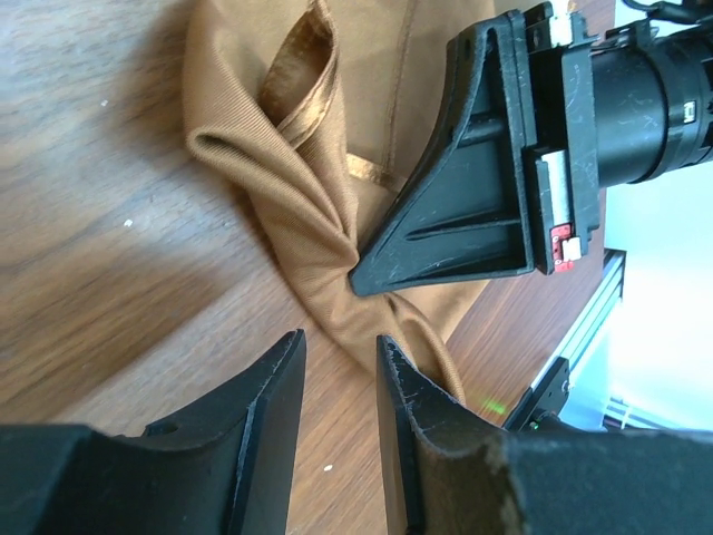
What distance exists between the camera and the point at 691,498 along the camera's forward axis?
0.100 ft

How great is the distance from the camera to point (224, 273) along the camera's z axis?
0.569ft

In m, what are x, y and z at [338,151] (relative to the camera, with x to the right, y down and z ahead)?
(-0.010, -0.046, 0.167)

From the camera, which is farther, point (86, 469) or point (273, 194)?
point (273, 194)

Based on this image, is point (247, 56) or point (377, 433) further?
point (377, 433)

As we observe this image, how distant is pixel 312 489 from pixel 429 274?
14.0 cm

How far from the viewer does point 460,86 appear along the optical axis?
0.167 m

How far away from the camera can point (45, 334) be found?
0.134 meters

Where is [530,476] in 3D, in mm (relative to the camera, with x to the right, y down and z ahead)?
(12, 15, 31)

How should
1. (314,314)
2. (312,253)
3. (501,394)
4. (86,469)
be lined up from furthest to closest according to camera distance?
1. (501,394)
2. (314,314)
3. (312,253)
4. (86,469)

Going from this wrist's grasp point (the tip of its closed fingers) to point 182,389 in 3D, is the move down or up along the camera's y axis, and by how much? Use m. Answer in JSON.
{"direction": "down", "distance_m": 0.023}

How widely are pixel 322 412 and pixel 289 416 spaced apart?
126 mm

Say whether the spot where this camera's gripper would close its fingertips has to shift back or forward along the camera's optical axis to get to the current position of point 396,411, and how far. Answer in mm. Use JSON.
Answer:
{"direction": "back", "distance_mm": 65}

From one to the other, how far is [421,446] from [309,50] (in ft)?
0.439

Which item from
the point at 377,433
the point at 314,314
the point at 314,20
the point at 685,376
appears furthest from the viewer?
the point at 685,376

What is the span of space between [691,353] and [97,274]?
71.8 cm

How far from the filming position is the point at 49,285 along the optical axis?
0.433 feet

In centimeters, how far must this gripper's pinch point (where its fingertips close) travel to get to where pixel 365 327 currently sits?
7.0

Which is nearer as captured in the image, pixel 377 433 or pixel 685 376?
pixel 377 433

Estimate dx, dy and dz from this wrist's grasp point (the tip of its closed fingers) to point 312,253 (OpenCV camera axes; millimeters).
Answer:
(-13, -32, 35)

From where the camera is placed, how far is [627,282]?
610 millimetres

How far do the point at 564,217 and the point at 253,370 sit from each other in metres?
0.130

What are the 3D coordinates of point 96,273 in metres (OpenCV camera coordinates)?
(-0.087, 0.001, 0.141)

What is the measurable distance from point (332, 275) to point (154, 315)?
7.5cm

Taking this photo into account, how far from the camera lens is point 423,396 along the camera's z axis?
0.091 metres

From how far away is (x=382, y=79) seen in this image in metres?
0.210

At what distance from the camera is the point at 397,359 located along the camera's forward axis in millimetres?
115
